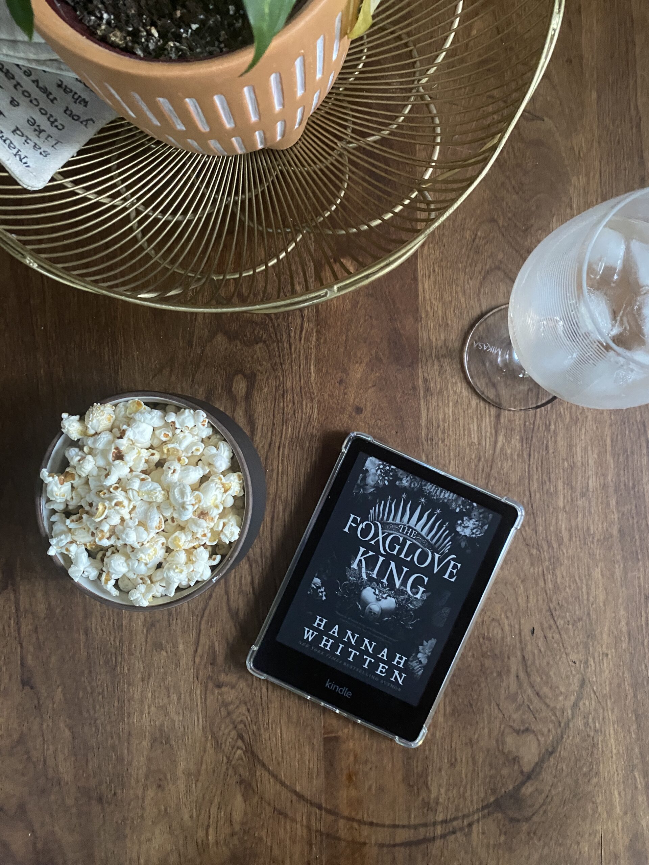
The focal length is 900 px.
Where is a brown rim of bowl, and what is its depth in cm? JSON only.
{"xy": [230, 553], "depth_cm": 56.7}
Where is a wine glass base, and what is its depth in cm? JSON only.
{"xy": [499, 366], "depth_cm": 63.1}
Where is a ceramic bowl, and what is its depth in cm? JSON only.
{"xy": [249, 488], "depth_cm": 57.4}
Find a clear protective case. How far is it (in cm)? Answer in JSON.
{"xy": [300, 549], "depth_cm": 62.0}
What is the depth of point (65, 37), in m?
0.39
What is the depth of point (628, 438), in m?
0.62
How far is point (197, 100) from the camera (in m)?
0.41
